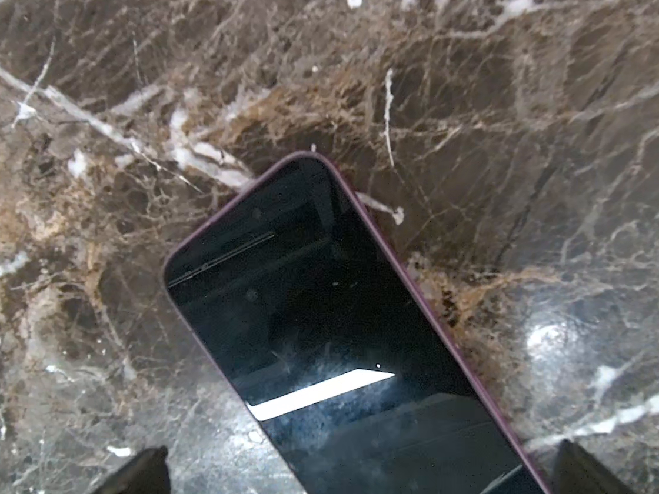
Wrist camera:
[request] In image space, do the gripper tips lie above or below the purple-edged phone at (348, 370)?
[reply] below
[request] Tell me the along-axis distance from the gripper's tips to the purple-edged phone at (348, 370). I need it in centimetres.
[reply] 3.7
